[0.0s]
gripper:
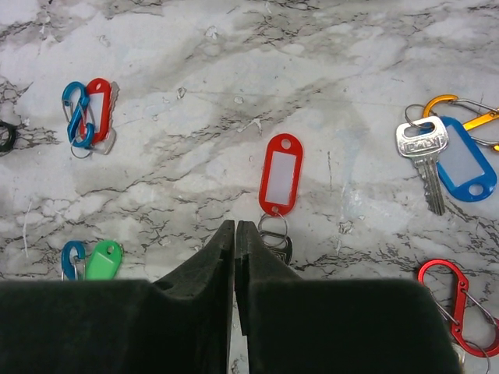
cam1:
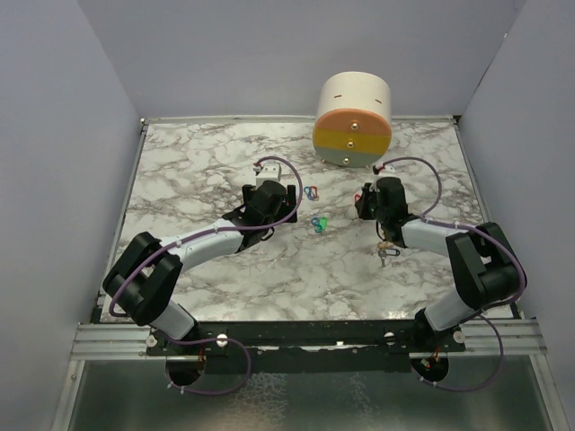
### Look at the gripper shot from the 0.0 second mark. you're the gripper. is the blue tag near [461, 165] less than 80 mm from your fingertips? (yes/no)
no

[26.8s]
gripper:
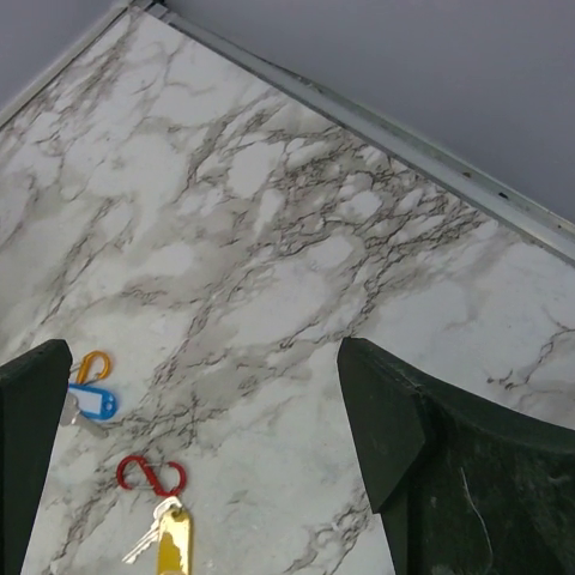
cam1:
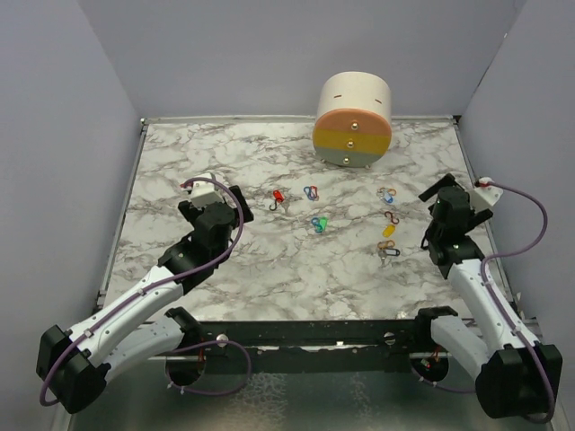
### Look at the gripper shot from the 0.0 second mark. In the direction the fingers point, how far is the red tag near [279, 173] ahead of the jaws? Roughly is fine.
44 mm

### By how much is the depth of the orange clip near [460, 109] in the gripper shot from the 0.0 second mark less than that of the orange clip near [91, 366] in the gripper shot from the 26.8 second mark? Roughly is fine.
196 mm

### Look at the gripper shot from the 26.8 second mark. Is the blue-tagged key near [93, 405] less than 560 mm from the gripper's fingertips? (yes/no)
yes

